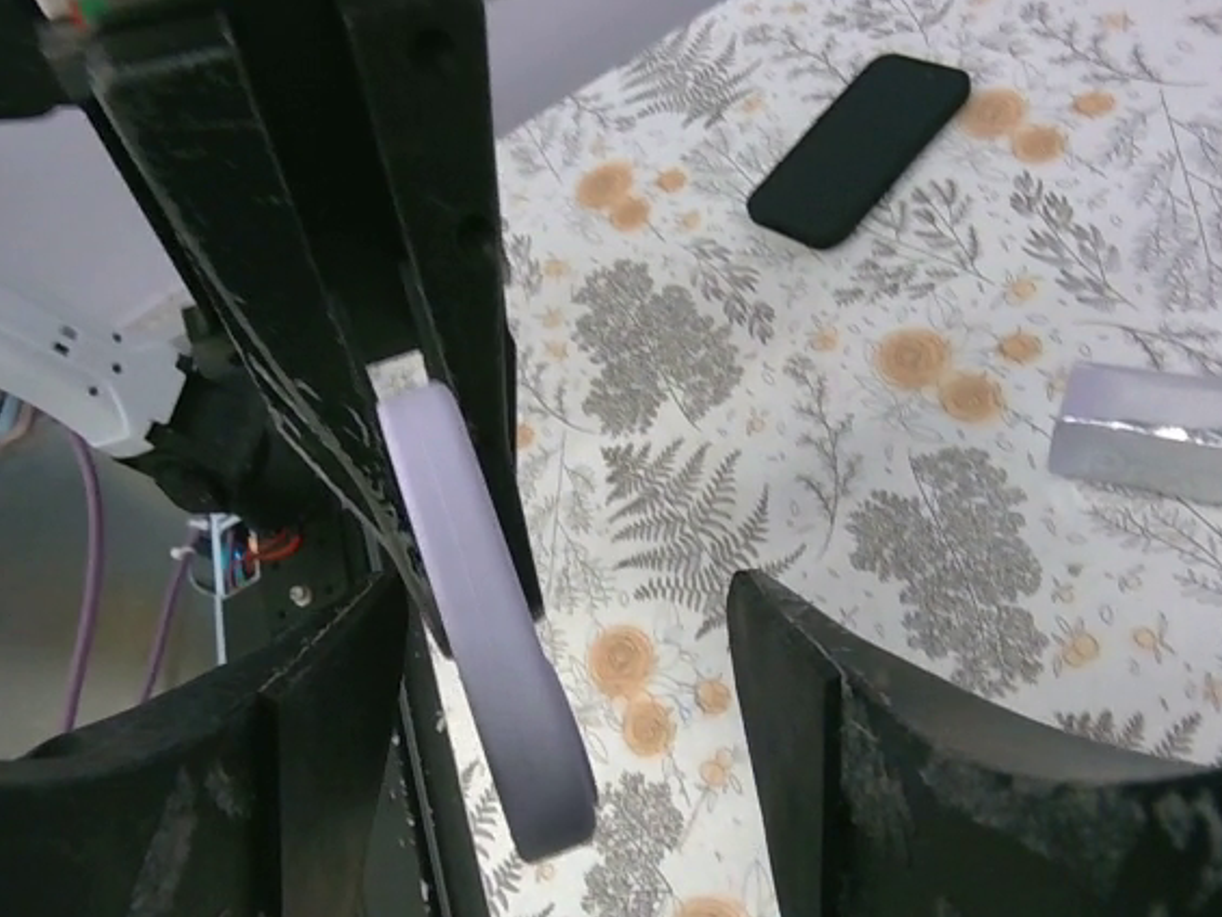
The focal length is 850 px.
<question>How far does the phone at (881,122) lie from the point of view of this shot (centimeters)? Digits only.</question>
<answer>54.7</answer>
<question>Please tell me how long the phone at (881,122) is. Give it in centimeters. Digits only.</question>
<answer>15.3</answer>
